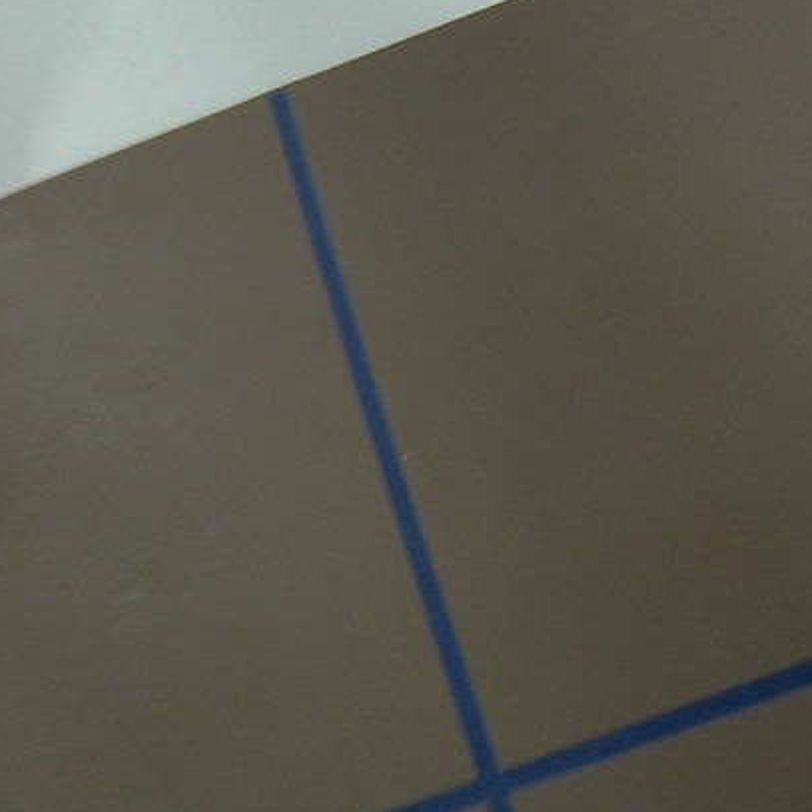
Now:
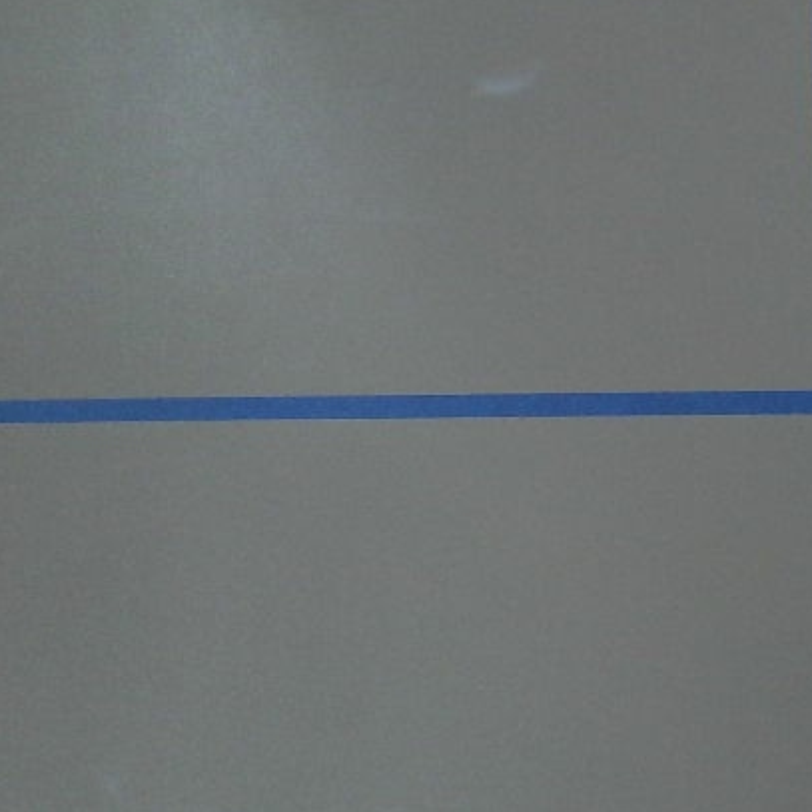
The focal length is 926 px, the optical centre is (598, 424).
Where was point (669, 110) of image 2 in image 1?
[281, 565]
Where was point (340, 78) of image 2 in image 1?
[0, 633]
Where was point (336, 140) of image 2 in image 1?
[6, 691]
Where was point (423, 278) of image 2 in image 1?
[105, 795]
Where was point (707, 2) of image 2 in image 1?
[291, 460]
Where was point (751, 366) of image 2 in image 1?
[410, 779]
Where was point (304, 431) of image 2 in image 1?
out of view
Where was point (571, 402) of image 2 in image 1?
out of view
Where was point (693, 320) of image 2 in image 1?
[348, 753]
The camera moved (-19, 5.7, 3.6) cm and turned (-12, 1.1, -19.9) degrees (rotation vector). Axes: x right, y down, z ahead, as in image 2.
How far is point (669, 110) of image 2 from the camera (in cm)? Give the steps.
Same point in image 1: (281, 565)
Lens distortion: small
Corrected for the turn = (281, 565) rotated by (12, -1.1, 19.9) degrees = (265, 254)
Shift in x = 265 - 669 = -404 px
Pixels from centre = 265 - 598 = -333 px
Depth = (focal length * move right - pixels from centre * move ahead) / shift = (926 * (-19) - (-333) * 3.6) / (-404) = (-17594 - (-1198.8)) / (-404) = -16395.2 / (-404) = 40.6 cm
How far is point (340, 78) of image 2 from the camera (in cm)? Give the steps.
Same point in image 1: (0, 633)
Lens distortion: small
Corrected for the turn = (0, 633) rotated by (12, -1.1, 19.9) degrees = (-27, 221)
Shift in x = -27 - 340 = -367 px
Pixels from centre = -27 - 598 = -625 px
Depth = (focal length * move right - pixels from centre * move ahead) / shift = (926 * (-19) - (-625) * 3.6) / (-367) = (-17594 - (-2250)) / (-367) = -15344 / (-367) = 41.8 cm
